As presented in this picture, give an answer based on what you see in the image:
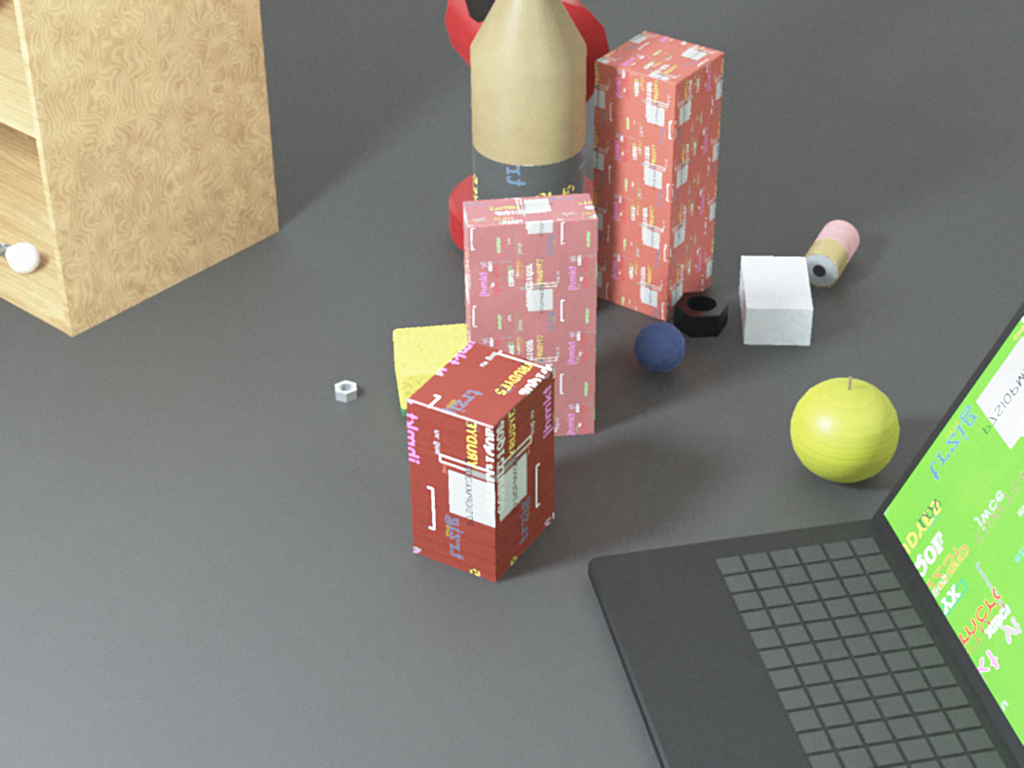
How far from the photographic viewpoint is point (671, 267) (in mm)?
1566

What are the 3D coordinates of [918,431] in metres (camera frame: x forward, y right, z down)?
(1.459, 0.304, 0.036)

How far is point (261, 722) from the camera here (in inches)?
47.51

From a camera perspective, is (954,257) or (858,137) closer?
(954,257)

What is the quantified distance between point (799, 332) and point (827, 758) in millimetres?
475

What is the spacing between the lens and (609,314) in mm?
1600

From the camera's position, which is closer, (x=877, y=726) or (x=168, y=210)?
(x=877, y=726)

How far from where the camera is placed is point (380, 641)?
49.93 inches

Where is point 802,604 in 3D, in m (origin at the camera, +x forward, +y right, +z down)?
(1.277, 0.190, 0.144)

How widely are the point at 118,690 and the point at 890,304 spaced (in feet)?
2.374

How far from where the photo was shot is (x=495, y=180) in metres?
1.502

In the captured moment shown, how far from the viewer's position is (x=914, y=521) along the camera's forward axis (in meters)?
1.310

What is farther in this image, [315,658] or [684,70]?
[684,70]

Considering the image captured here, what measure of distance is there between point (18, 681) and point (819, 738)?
503 millimetres

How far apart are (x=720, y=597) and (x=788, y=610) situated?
0.149 ft

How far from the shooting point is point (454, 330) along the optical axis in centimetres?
150.7

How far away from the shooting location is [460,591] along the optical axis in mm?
1309
